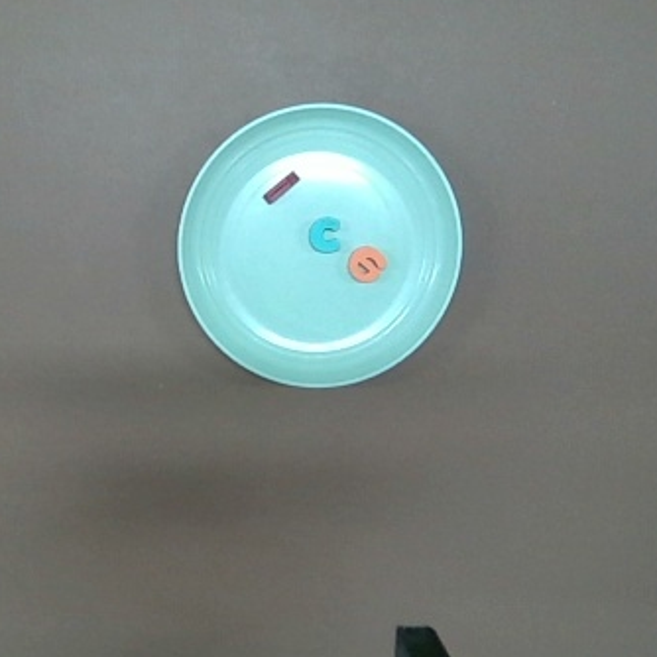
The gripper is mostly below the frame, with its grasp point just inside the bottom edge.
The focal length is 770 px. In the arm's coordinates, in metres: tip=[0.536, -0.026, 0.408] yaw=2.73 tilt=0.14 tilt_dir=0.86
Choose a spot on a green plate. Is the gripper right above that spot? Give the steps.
Green plate: pixel (225, 299)
Spot straight below the gripper: (229, 318)
Error right in the picture: about -0.002 m
Error up in the picture: about 0.013 m
Picture right, in the arm's axes = (cos(yaw), sin(yaw)) = (cos(2.73), sin(2.73)) = (-0.916, 0.400)
Picture up, in the arm's axes = (-sin(yaw), cos(yaw)) = (-0.400, -0.916)
Move = error right * picture right + error up * picture up = -0.002 * (-0.916, 0.400) + 0.013 * (-0.400, -0.916) = (-0.003, -0.013) m
Target = tip + move = (0.536, -0.026) + (-0.003, -0.013) = (0.533, -0.039) m
Distance to move = sqrt((-0.003)^2 + (-0.013)^2) = 0.013 m
Lined up (within 0.02 m)? 0.013 < 0.02, so yes
